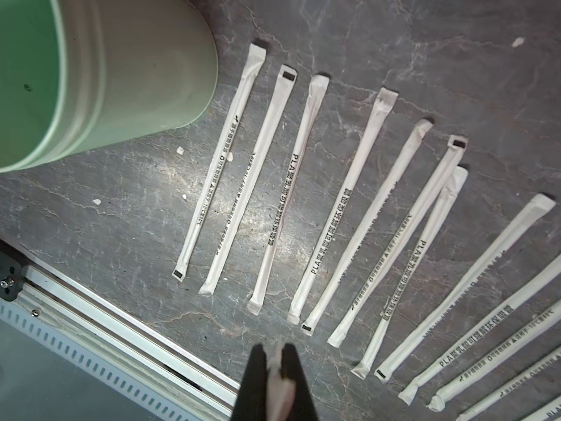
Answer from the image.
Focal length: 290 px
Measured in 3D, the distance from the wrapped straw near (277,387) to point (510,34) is twenty-seven centimetres.
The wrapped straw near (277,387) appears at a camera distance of eight centimetres.
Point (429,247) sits twenty-seven centimetres from the camera.
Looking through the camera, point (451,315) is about thirty centimetres away.
